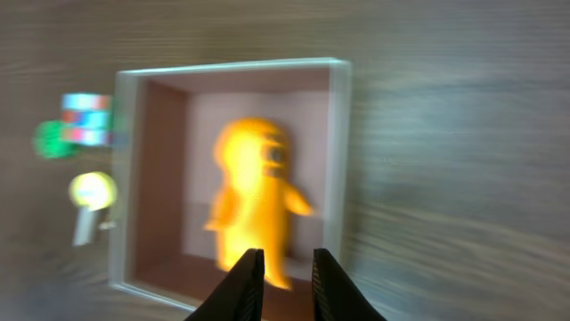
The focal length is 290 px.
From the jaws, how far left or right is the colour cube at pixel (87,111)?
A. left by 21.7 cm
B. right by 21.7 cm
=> A.
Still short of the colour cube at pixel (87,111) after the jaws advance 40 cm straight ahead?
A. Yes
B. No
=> B.
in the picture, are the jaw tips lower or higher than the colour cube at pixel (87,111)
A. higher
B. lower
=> B.
